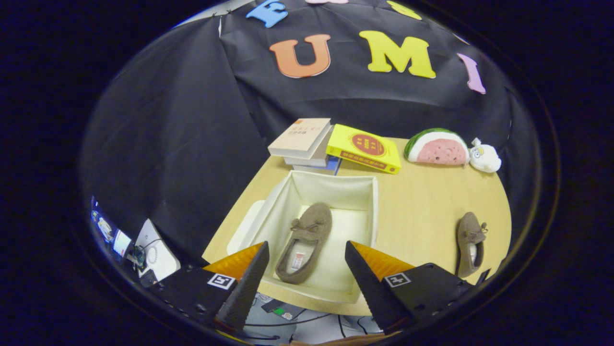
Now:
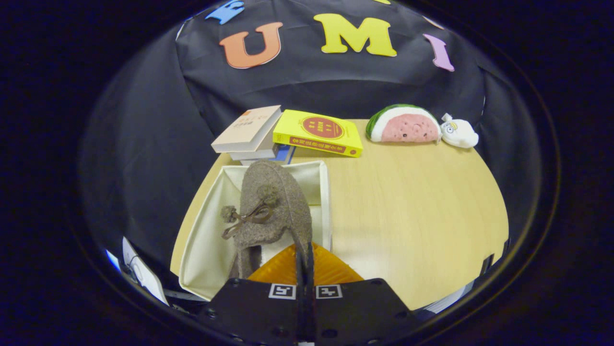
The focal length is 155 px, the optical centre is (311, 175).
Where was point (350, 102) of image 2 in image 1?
[392, 121]
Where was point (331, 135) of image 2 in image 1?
[375, 153]
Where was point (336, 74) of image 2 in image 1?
[381, 94]
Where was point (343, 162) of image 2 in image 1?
[383, 177]
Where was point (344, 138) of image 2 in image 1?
[386, 156]
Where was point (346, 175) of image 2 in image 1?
[384, 189]
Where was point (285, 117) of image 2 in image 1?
[336, 131]
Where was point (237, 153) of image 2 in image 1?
[292, 158]
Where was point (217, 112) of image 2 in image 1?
[266, 116]
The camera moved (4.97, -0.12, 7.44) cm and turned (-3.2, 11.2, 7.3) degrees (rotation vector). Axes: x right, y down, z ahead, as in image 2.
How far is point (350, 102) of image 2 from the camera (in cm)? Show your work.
Same point in image 1: (392, 121)
Lens distortion: too large to triangulate
Depth by eye: about 67.1 cm
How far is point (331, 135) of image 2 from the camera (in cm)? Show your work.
Same point in image 1: (375, 153)
Lens distortion: too large to triangulate
Depth by eye: about 44.9 cm
